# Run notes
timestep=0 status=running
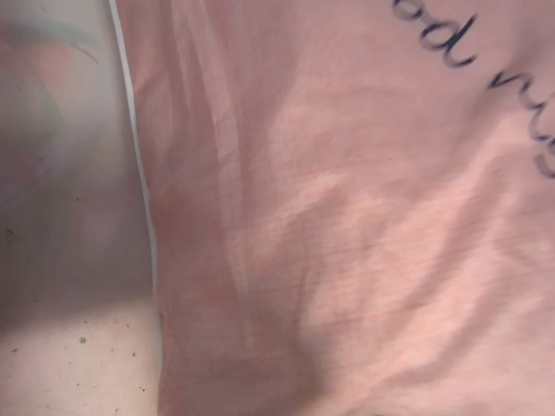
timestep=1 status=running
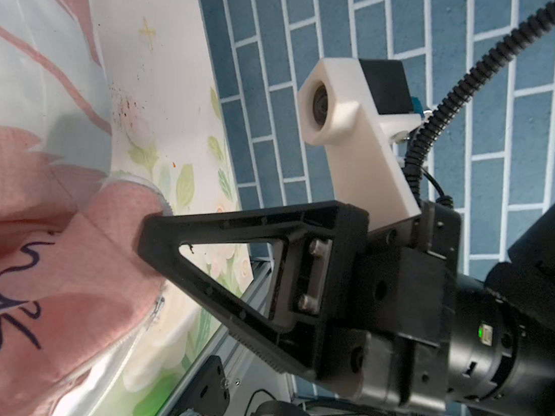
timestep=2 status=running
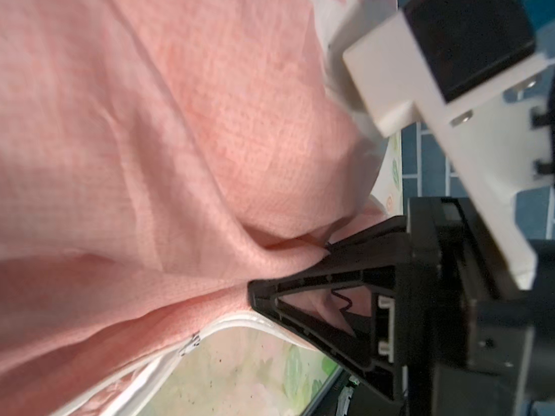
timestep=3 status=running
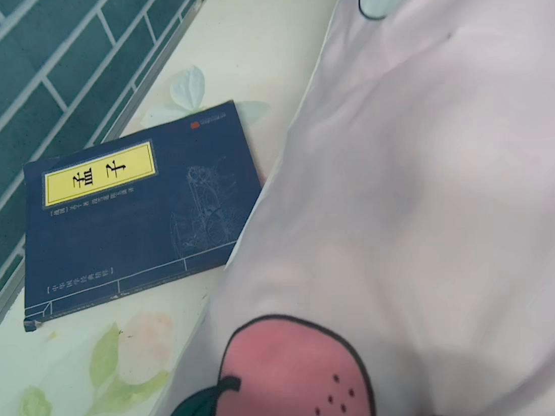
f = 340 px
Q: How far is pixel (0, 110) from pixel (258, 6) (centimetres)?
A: 28.3 cm.
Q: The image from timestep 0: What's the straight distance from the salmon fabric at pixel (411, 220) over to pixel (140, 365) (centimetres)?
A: 14.7 cm.
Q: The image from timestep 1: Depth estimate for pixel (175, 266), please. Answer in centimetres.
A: 12.5 cm.
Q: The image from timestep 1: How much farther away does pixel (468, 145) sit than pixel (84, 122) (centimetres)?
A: 26.7 cm.
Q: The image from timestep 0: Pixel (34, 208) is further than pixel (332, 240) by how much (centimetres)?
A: 5.3 cm.
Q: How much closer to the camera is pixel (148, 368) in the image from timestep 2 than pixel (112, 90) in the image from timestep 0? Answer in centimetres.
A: 6.0 cm.
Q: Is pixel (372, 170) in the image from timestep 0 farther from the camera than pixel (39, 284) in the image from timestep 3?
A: No.
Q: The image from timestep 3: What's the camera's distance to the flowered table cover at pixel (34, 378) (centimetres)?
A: 22.1 cm.
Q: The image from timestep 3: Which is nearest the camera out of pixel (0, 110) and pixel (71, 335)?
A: Pixel (71, 335).
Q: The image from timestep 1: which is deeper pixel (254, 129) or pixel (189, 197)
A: Pixel (254, 129).
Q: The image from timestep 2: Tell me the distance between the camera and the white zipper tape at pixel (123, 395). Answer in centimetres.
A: 12.7 cm.
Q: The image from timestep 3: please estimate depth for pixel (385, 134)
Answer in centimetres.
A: 13.1 cm.
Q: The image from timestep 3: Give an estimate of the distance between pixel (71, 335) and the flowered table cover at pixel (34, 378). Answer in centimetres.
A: 3.4 cm.
